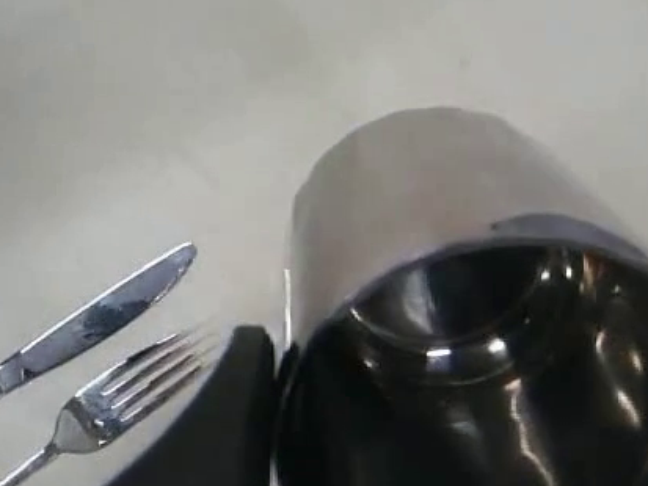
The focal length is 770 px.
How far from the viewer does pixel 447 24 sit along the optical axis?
390 millimetres

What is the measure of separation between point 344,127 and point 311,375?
279 mm

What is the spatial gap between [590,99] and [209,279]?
0.701 ft

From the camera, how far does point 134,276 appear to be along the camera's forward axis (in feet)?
1.125

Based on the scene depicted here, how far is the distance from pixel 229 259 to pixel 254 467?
10.86 inches

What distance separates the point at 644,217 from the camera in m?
0.400

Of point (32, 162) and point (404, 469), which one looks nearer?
point (404, 469)

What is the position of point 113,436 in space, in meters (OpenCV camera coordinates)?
(-0.090, 0.083, 0.333)

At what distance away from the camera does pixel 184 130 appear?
35.5 centimetres

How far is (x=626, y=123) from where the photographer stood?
404 mm

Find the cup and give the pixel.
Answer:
(506, 361)

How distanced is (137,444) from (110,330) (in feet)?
0.164

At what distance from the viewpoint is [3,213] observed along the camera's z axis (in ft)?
1.096

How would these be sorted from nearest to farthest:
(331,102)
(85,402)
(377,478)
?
1. (377,478)
2. (85,402)
3. (331,102)

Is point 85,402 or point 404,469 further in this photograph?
point 85,402

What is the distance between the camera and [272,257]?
35.7cm

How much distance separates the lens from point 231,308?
1.150 feet

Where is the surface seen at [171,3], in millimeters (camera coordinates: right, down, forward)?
(-73, -115, 362)
